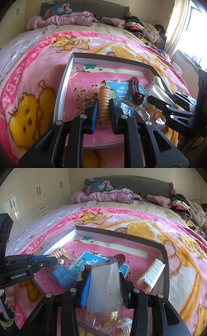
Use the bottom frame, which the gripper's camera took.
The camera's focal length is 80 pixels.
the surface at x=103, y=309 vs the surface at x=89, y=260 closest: The surface at x=103, y=309.
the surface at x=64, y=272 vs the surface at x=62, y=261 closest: The surface at x=64, y=272.
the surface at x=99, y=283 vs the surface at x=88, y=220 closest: The surface at x=99, y=283.
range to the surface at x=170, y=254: 20.2 centimeters.
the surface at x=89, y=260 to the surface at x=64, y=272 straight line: 7.5 centimeters.
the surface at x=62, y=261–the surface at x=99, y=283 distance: 10.8 centimeters.
